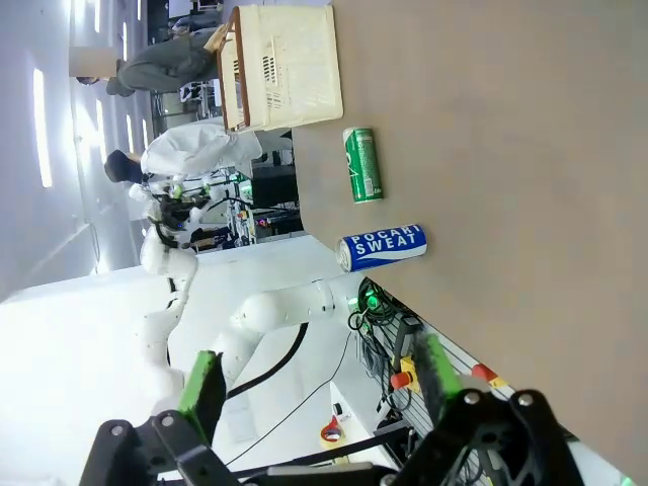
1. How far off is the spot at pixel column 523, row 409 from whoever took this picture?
The camera is 8.5 centimeters from the spot at pixel column 523, row 409.
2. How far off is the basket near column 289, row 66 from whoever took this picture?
The camera is 64.5 centimeters from the basket near column 289, row 66.
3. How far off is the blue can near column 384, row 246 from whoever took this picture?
The camera is 51.3 centimeters from the blue can near column 384, row 246.
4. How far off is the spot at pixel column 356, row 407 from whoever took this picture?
The camera is 113.2 centimeters from the spot at pixel column 356, row 407.
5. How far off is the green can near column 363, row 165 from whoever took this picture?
The camera is 61.1 centimeters from the green can near column 363, row 165.
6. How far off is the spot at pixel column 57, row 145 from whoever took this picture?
The camera is 261.8 centimeters from the spot at pixel column 57, row 145.
